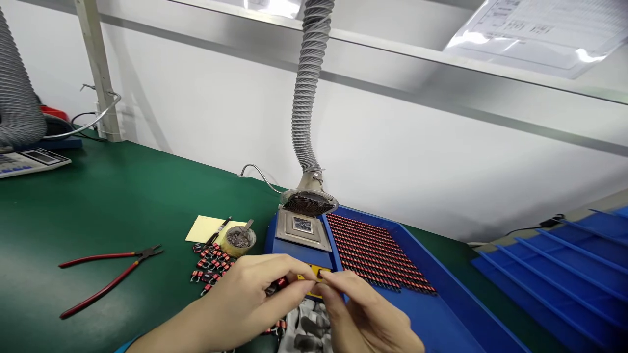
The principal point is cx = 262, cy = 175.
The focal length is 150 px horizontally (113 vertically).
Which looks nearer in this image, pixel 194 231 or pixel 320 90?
pixel 194 231

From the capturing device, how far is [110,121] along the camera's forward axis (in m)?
0.77

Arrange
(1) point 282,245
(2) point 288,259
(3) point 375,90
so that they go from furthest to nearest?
(3) point 375,90
(1) point 282,245
(2) point 288,259

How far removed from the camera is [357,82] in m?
0.53

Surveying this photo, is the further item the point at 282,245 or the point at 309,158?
the point at 309,158

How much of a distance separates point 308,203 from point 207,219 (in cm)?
32.2

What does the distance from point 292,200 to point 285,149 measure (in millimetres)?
431

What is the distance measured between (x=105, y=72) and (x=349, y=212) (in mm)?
1314

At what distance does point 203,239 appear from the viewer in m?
0.41

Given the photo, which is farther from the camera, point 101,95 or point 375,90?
point 101,95

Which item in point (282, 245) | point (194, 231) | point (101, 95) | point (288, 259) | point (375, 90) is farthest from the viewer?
point (101, 95)

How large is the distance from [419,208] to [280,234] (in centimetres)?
81.3

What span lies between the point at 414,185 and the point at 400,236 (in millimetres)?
303

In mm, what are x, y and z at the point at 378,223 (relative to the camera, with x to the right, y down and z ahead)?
(514, 280, 678)

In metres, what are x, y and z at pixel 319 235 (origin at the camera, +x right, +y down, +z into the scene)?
(0.155, 0.212, 0.411)

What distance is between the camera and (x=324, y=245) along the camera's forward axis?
0.38 meters

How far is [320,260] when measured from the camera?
1.144 ft

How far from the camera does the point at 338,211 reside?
2.267 ft

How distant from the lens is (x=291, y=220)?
434mm

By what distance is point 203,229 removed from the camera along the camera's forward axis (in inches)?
17.34

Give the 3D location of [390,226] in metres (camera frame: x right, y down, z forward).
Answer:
(0.559, 0.294, 0.666)

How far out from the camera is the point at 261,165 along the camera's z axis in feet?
2.75

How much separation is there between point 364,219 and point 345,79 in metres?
0.74
